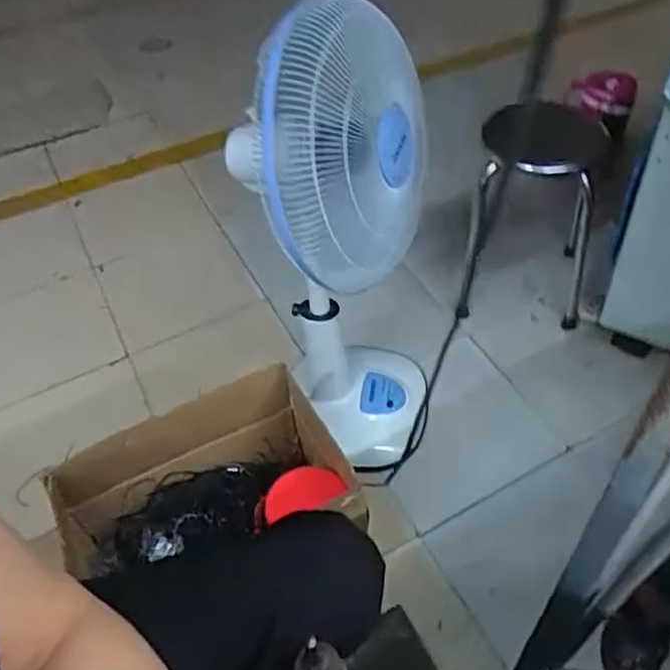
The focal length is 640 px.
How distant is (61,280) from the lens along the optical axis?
194.4 centimetres

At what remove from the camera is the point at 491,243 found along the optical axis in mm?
1736

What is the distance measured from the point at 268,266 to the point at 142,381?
558mm

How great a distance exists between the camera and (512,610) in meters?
1.255

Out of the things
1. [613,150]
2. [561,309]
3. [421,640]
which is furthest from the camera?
[561,309]

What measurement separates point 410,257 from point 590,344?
0.527 meters

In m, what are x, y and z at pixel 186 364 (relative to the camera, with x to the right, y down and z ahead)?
(-0.391, 0.077, 1.726)

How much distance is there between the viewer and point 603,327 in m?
1.553

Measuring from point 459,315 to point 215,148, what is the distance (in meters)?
1.063

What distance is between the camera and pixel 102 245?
206.1 centimetres

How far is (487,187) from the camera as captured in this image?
1677mm

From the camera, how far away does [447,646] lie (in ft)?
3.847

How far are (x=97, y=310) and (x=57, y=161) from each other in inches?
40.53

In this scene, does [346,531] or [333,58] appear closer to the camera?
[346,531]

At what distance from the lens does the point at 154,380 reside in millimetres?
1707

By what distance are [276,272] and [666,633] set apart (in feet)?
4.552

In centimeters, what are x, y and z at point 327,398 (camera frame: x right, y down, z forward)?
(-1.6, 15.4, 156.8)

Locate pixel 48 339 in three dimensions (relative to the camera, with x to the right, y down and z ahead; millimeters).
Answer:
(-805, 10, 1850)

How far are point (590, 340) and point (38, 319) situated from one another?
5.010 ft

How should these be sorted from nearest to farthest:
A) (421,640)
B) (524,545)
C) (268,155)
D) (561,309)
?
(268,155) → (421,640) → (524,545) → (561,309)

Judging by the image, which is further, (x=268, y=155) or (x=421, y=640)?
(x=421, y=640)

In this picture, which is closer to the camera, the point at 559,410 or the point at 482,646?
the point at 482,646

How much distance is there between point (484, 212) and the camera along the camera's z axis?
1.736 metres
